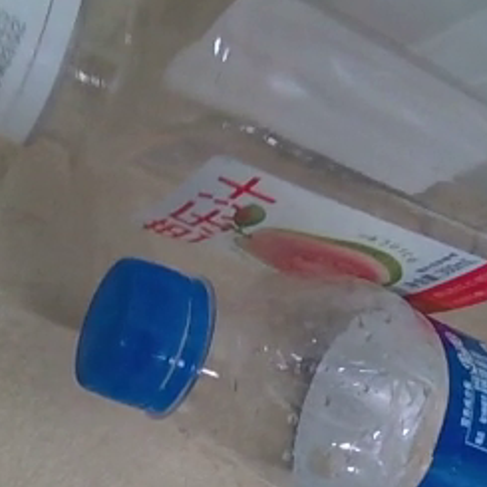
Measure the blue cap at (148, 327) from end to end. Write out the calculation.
Physical span ≈ 2.9 cm
Edge pixels: (121, 401), (170, 269)
Span in pixels = √((170 - 121)² + (401 - 269)²) = 141 px
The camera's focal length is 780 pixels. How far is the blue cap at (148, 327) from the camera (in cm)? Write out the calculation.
Depth = focal length × physical span / span in pixels = 780 × 2.9 / 141 = 16.0 cm
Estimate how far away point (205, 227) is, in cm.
17.9
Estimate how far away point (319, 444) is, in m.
0.17
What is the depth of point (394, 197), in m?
0.17
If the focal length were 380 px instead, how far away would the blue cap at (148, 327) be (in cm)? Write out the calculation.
Depth = focal length × physical span / span in pixels = 380 × 2.9 / 141 = 7.8 cm
